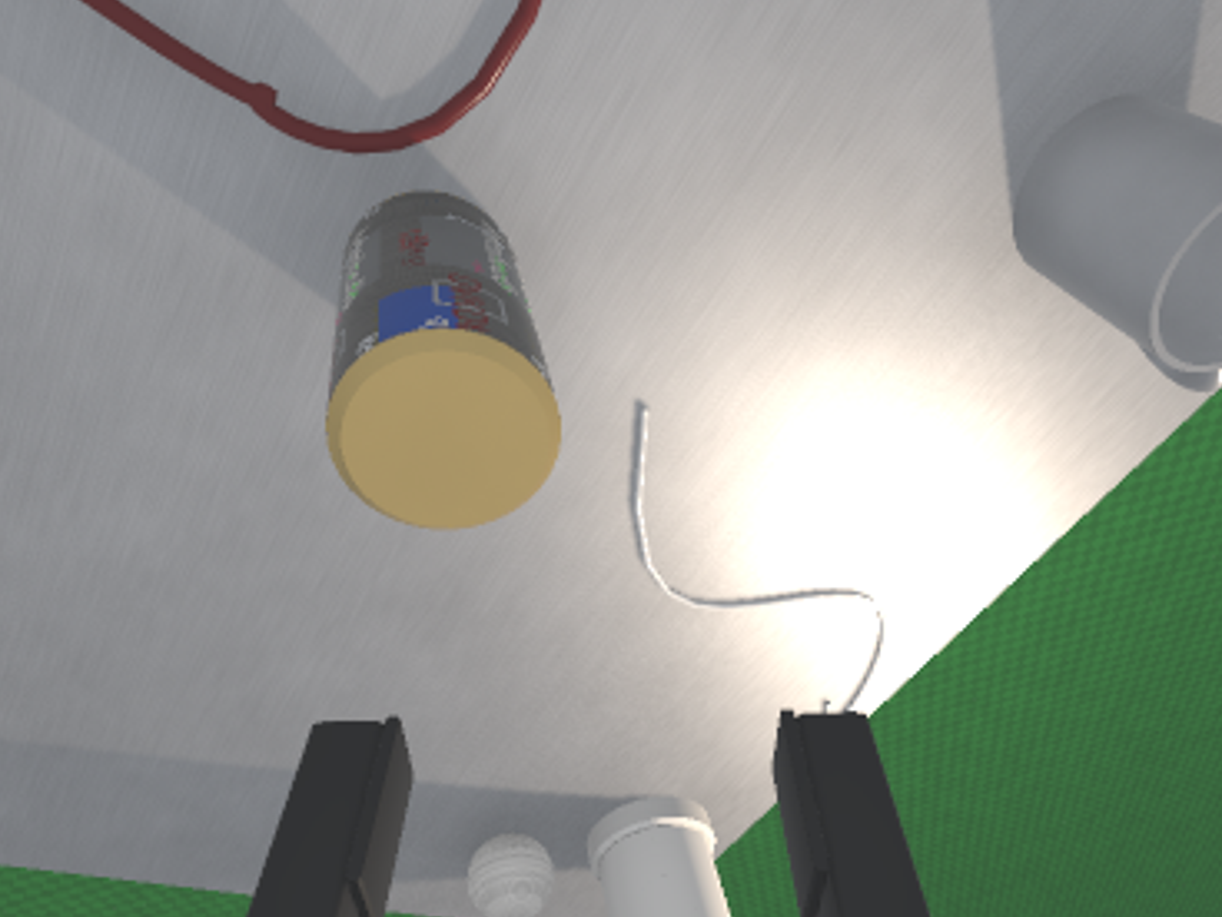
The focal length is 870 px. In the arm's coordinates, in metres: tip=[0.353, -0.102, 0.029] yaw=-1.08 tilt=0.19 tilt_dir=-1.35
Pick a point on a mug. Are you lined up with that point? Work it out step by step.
Mug: at (1150, 204)
Going straight down, the gripper lands at: (514, 386)
Gap right in the picture ~ 0.229 m
Gap up in the picture ~ 0.016 m
Picture right, in the arm's axes = (cos(yaw), sin(yaw)) = (cos(-1.08), sin(-1.08)) = (0.471, -0.882)
Picture up, in the arm's axes = (-sin(yaw), cos(yaw)) = (0.882, 0.471)
Move = gap right * picture right + gap up * picture up = 0.229 * (0.471, -0.882) + 0.016 * (0.882, 0.471) = (0.122, -0.194) m
New position = tip + move = (0.353, -0.102) + (0.122, -0.194) = (0.475, -0.296) m
Distance to move = sqrt(0.122**2 + (-0.194)**2) = 0.229 m
Lined up (within 0.02 m)? 0.229 >= 0.02, so no
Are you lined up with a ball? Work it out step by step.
Ball: at (509, 878)
Going straight down, the gripper lands at: (514, 386)
Gap right in the picture ~ -0.028 m
Gap up in the picture ~ -0.384 m
Picture right, in the arm's axes = (cos(yaw), sin(yaw)) = (cos(-1.08), sin(-1.08)) = (0.471, -0.882)
Picture up, in the arm's axes = (-sin(yaw), cos(yaw)) = (0.882, 0.471)
Move = gap right * picture right + gap up * picture up = -0.028 * (0.471, -0.882) + (-0.384) * (0.882, 0.471) = (-0.352, -0.156) m
New position = tip + move = (0.353, -0.102) + (-0.352, -0.156) = (0.001, -0.258) m
Distance to move = sqrt((-0.352)**2 + (-0.156)**2) = 0.385 m
Lined up (within 0.02 m)? 0.385 >= 0.02, so no
